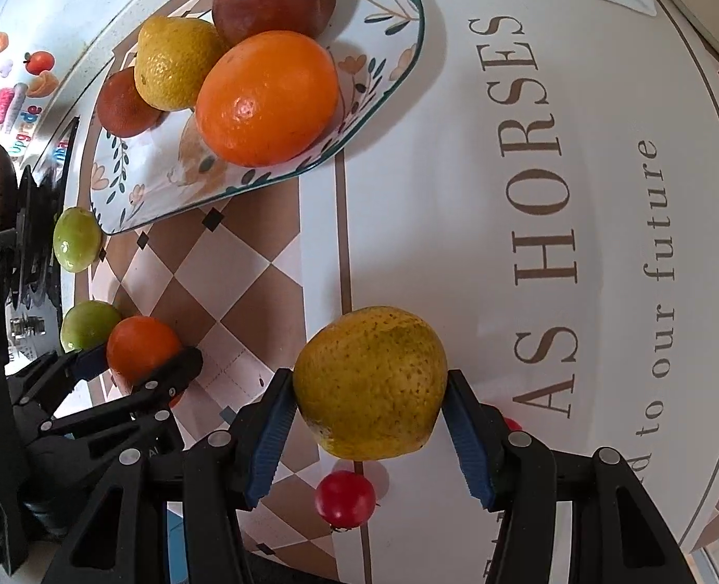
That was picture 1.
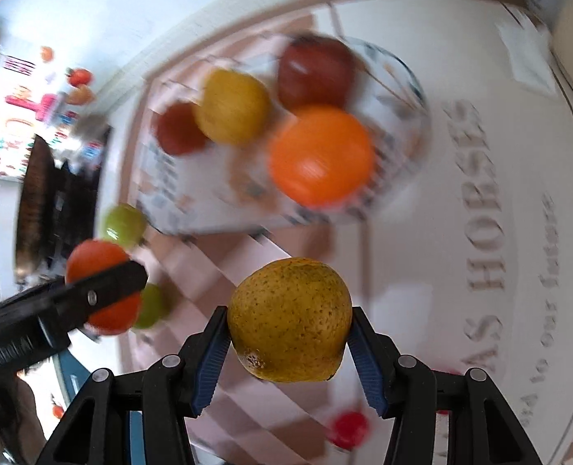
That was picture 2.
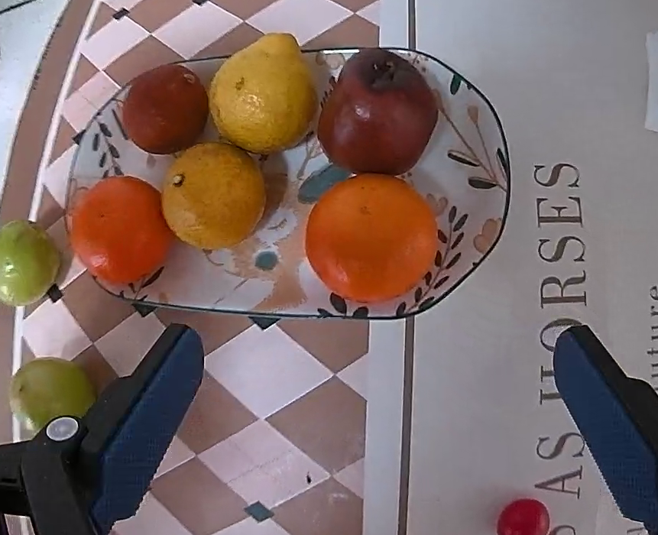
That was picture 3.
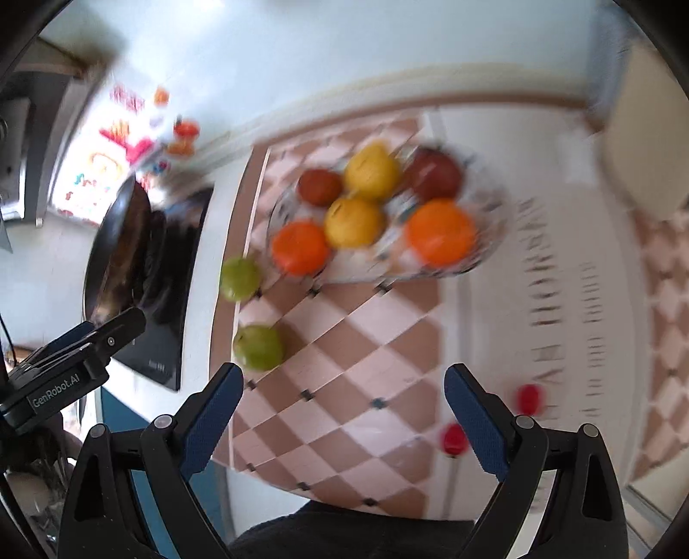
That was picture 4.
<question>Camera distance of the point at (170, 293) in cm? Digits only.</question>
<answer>43</answer>
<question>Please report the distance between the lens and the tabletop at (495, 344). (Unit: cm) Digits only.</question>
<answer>22</answer>
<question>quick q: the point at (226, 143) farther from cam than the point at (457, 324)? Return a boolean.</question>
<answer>true</answer>
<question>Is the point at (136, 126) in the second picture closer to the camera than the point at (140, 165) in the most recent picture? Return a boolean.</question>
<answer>true</answer>
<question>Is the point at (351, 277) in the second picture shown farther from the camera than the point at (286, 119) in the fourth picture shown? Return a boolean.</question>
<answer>false</answer>
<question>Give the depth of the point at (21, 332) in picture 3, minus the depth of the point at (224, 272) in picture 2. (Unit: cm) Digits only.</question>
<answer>9</answer>
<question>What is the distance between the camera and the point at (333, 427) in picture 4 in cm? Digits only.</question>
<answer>26</answer>
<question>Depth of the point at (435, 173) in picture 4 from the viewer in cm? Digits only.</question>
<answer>22</answer>
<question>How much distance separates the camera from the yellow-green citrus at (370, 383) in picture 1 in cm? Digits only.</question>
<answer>9</answer>
